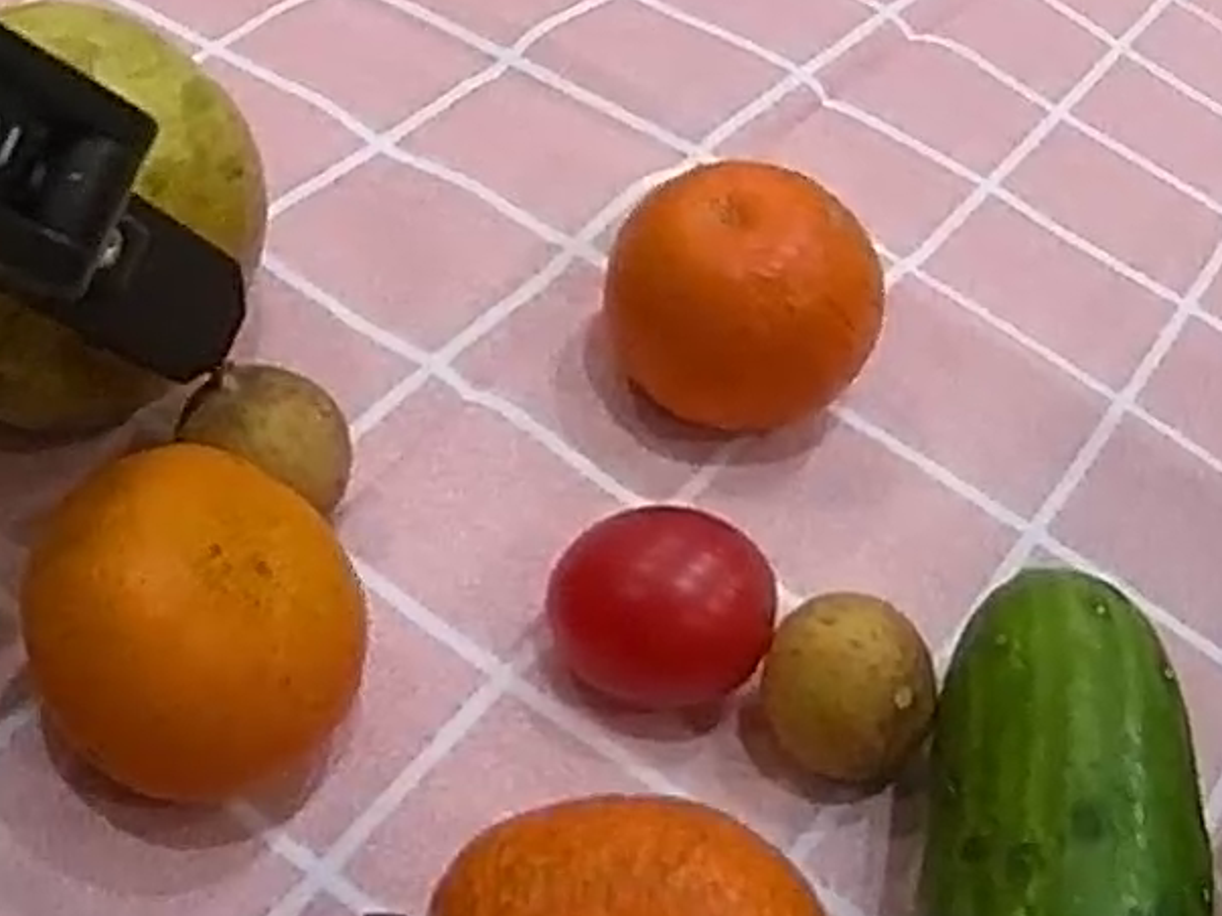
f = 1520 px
To find the cucumber in a copy of this photo flipped top-to-bottom, should you look on the left or right?

Right

If this image were mirrored left-to-right, would the cucumber then be to the left or right of the small brown fruit at column 276, row 434?

Left

If the robot clears objects from left to right in the image, which does it pick first, the red tomato at column 659, row 604 or the small brown fruit at column 276, row 434?

The small brown fruit

Treated as a south-up map, would the small brown fruit at column 276, row 434 lie to the north of the cucumber?

No

